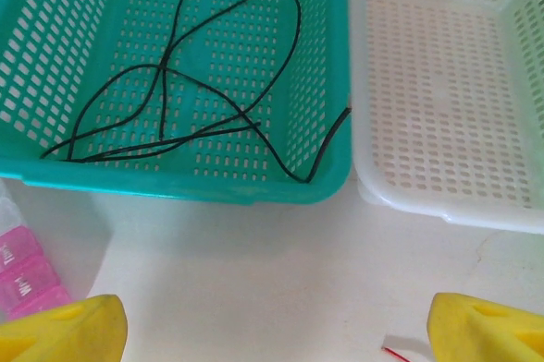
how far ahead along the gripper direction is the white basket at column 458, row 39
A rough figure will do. 39 cm
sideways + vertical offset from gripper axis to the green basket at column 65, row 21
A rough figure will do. left: 19 cm, up: 6 cm
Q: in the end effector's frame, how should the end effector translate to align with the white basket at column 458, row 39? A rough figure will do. right: 22 cm, up: 3 cm
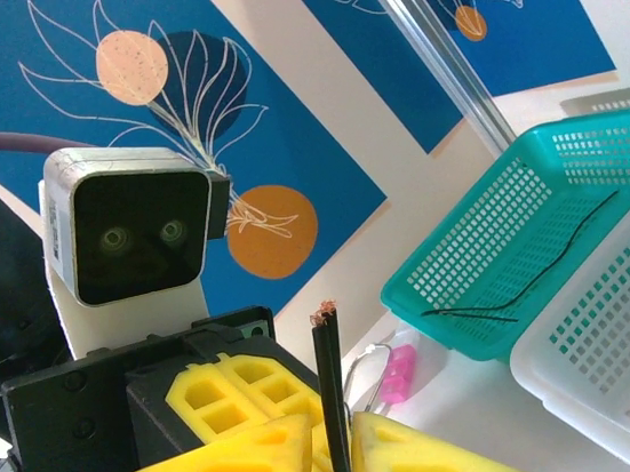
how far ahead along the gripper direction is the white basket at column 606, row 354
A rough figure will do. 26 cm
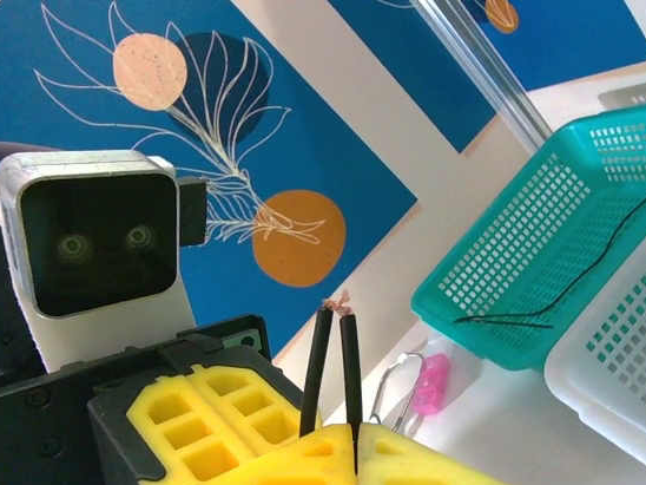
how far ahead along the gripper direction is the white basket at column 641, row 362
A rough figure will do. 25 cm
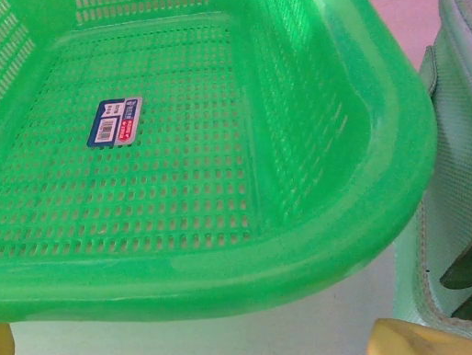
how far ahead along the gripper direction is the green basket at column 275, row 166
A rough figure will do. 12 cm
